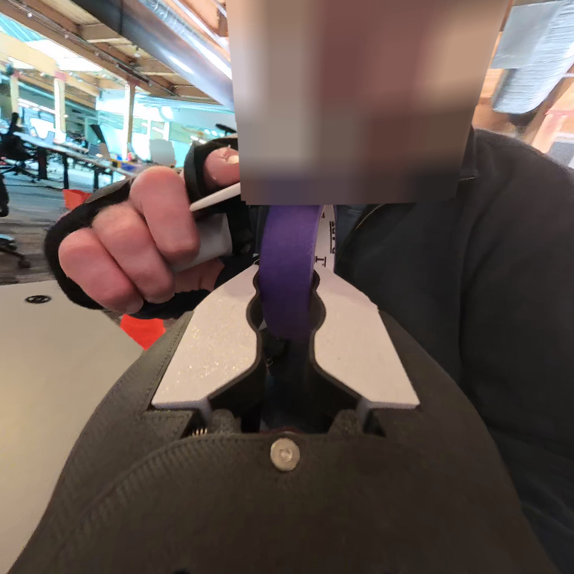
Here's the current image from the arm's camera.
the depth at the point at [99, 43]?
478.6 centimeters
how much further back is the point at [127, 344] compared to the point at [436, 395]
33.8 centimeters
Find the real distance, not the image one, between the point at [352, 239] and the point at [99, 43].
756.1 centimeters
